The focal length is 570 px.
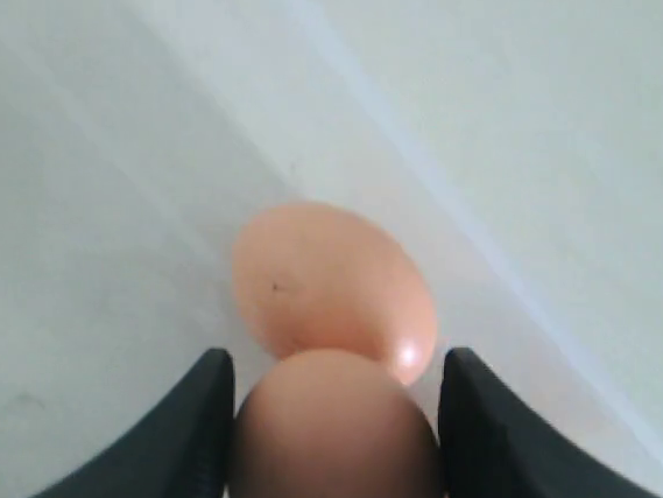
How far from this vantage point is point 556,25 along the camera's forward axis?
0.217 meters

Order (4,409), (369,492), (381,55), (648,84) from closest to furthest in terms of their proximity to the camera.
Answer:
(369,492), (4,409), (381,55), (648,84)

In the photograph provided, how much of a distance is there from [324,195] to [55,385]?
0.097m

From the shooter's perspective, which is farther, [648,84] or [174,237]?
[648,84]

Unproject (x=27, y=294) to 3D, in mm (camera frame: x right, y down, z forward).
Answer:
(-86, 13, 165)

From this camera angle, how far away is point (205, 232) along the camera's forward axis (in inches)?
7.01

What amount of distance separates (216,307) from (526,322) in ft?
0.352

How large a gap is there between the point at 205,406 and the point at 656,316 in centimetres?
18.6

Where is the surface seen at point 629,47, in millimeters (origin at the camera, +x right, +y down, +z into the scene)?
(118, -80, 226)

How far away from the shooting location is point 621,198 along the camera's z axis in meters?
0.218

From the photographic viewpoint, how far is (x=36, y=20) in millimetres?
169

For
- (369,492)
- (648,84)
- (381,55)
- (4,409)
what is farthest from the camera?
(648,84)

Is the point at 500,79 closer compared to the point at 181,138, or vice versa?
the point at 181,138

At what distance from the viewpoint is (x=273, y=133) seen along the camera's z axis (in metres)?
0.186

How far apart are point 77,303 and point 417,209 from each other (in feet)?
0.363

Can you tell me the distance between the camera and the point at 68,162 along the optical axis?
0.169 m

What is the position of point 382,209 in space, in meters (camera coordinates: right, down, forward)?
(0.017, -0.013, 0.193)

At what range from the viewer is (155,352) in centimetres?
17.2

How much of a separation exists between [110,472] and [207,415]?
2.2 centimetres

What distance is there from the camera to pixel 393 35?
19.9 centimetres

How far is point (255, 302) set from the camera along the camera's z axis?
0.146 meters

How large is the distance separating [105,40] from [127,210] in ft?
0.169

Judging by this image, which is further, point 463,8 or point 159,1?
point 463,8
